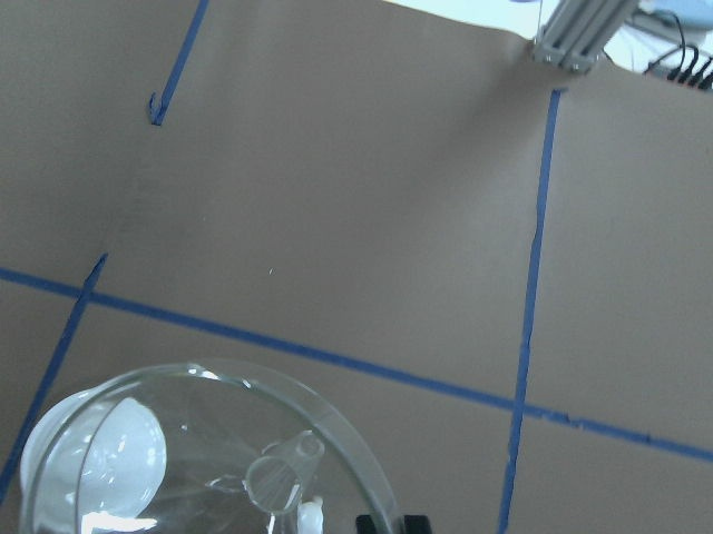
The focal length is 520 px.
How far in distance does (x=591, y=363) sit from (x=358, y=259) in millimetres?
241

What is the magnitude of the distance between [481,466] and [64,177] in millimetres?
458

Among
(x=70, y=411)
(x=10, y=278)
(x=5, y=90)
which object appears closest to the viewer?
(x=70, y=411)

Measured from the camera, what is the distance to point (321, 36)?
22.15 inches

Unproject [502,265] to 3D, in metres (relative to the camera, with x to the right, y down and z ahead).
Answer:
(0.143, -0.005, 0.508)

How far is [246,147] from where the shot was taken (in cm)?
51.1

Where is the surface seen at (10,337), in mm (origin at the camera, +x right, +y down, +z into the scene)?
(-288, 56, 430)

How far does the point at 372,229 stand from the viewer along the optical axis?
0.50 metres

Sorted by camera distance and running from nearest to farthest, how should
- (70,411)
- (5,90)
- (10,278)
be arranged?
1. (70,411)
2. (10,278)
3. (5,90)

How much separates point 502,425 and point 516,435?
1.4 cm

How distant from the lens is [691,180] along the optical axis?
569mm

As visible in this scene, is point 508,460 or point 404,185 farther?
point 404,185

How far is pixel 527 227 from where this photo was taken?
52.4 centimetres

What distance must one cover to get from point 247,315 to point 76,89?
11.21 inches

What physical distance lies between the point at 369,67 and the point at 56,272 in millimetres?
369

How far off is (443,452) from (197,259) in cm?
27.7

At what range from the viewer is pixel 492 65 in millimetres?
580

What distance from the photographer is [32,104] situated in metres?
0.50

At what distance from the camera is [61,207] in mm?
469

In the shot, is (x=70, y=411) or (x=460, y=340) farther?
(x=460, y=340)

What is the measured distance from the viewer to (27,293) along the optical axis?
442 mm

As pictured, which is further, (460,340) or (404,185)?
(404,185)

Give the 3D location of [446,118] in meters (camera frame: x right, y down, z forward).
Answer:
(0.095, -0.161, 0.551)
